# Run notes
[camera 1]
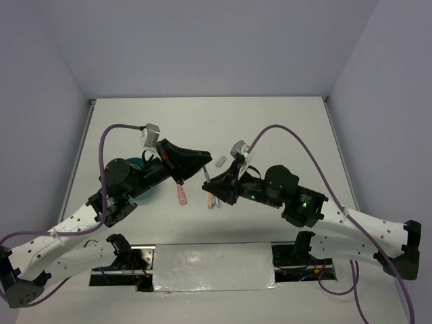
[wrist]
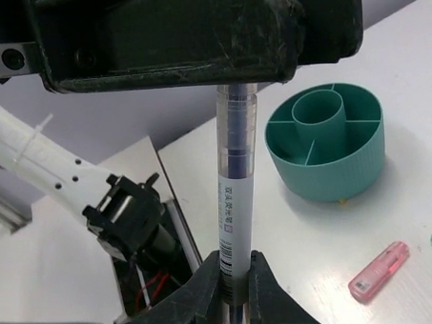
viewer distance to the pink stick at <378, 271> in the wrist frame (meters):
0.42
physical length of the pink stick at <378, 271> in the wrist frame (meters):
0.09
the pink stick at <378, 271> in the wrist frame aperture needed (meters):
0.03
